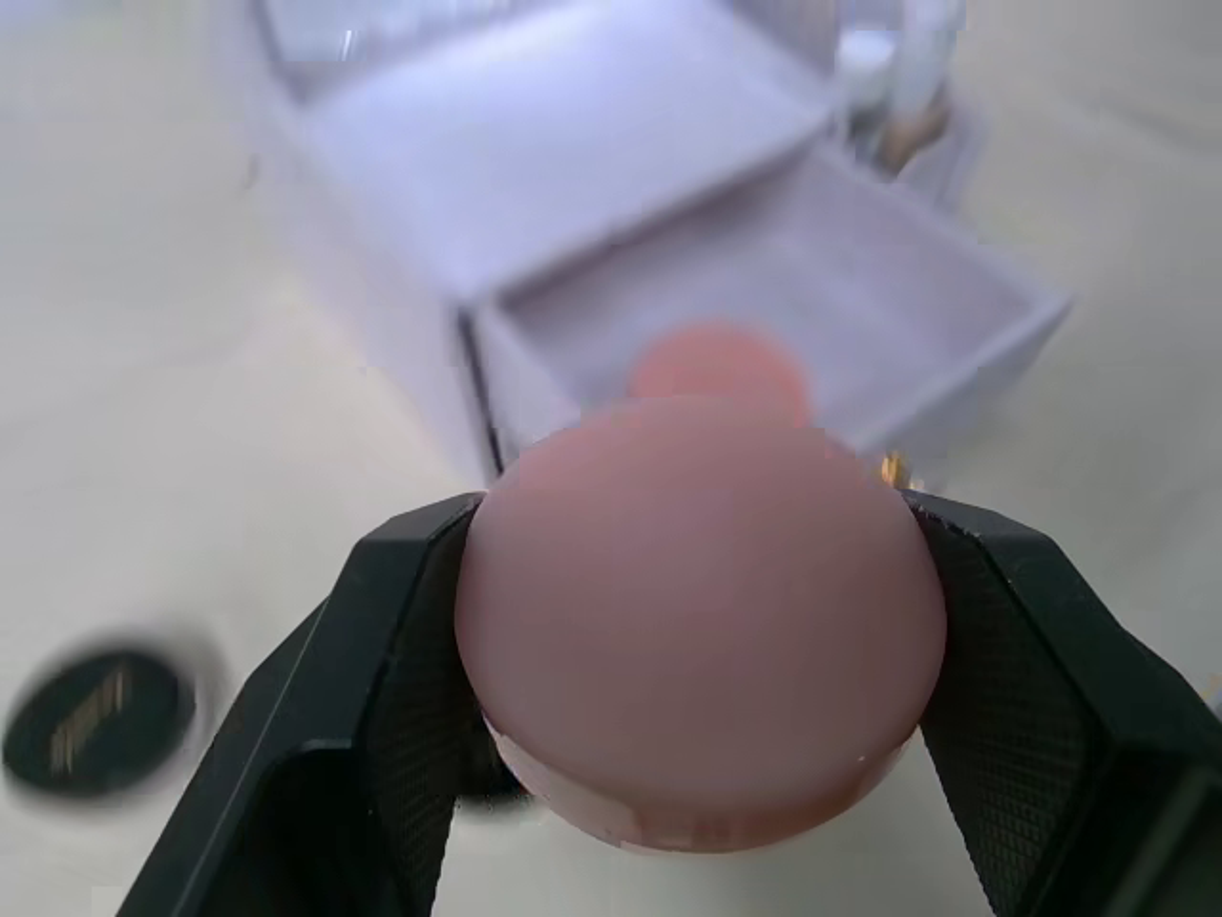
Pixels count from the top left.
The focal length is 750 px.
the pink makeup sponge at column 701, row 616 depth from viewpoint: 8 centimetres
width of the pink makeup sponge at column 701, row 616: 5 centimetres
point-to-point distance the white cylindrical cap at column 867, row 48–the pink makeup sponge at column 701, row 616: 30 centimetres
